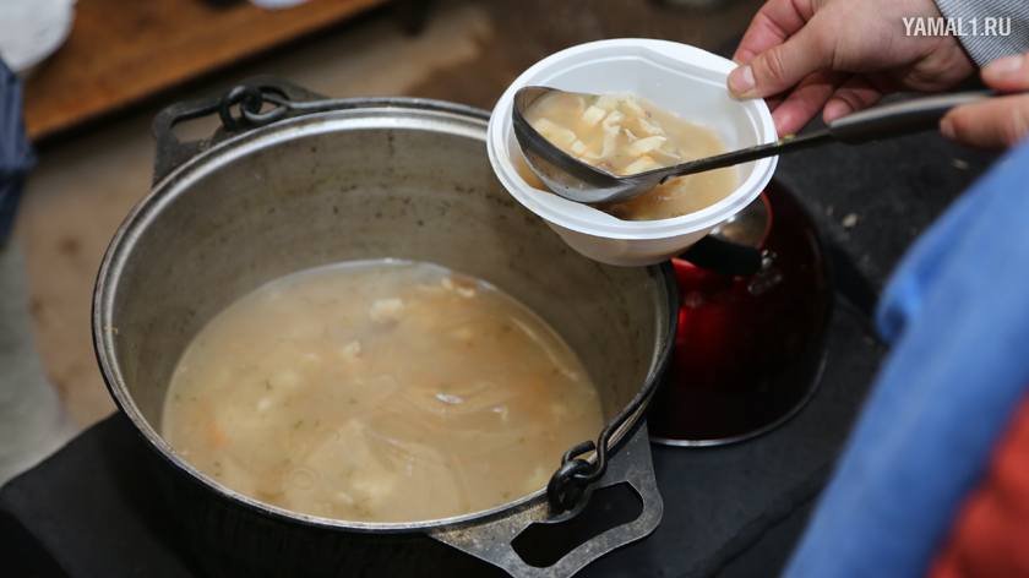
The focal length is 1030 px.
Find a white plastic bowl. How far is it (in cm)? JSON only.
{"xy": [665, 90], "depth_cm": 62.8}
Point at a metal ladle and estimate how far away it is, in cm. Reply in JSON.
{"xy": [633, 185], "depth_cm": 54.5}
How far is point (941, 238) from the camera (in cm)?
36.7
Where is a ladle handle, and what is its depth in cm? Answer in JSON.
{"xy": [845, 130], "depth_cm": 47.4}
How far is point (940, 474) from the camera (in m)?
0.351
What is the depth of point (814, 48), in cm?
60.4
